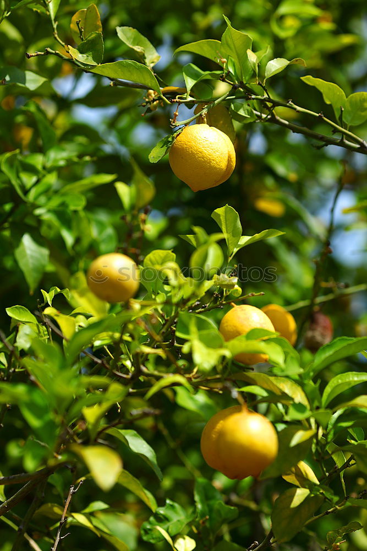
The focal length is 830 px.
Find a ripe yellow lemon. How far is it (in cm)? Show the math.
Position in the image: (239, 442)
Edge pixels: (201, 437), (277, 448)
Size in the image = sqrt((277 - 201)**2 + (448 - 437)**2) = 77 px
Physical size ~ 6.8 cm
Depth = focal length * physical size / size in the image = 830 * 6.8 / 77 = 73.3 cm
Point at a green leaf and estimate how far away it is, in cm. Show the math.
Position in the image: (129, 73)
Edge pixels: (91, 69), (157, 81)
Size in the image = sqrt((157 - 91)**2 + (81 - 69)**2) = 67 px
Physical size ~ 7.2 cm
Depth = focal length * physical size / size in the image = 830 * 7.2 / 67 = 89.2 cm
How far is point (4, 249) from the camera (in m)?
1.163
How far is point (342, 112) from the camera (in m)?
0.933
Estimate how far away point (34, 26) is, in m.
1.312
